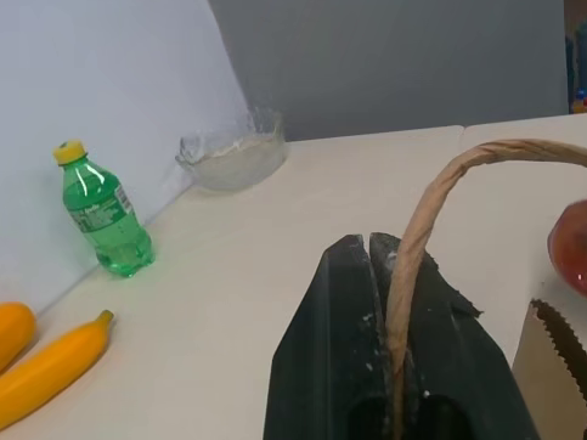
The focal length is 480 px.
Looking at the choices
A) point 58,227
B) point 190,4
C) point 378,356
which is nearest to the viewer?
point 378,356

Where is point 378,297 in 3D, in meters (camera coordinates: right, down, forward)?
(0.012, 0.011, 0.069)

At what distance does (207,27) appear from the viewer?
2.579ft

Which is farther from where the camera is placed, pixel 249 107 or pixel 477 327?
pixel 249 107

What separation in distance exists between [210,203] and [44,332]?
25.7cm

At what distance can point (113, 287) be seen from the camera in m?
0.57

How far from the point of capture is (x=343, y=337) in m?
0.06

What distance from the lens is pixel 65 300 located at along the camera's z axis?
582 millimetres

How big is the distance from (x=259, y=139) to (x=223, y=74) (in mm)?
155

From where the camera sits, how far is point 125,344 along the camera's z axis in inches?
18.35

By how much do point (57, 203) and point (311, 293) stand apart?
586mm

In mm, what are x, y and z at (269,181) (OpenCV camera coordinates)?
(-33, -55, 686)

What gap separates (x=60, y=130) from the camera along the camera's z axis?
587 mm

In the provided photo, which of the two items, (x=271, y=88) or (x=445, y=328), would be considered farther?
(x=271, y=88)

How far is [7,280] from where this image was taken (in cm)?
54.0

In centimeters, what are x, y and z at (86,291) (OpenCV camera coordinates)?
(-24.2, 8.4, 58.5)

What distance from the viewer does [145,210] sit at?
27.41 inches

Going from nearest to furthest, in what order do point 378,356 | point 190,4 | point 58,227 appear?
point 378,356, point 58,227, point 190,4

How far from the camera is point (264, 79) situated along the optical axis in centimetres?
83.6

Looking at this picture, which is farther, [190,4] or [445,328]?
[190,4]

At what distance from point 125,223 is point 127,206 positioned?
0.76 inches

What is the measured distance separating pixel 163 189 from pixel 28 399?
14.26 inches

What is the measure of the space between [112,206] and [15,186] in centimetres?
11.0
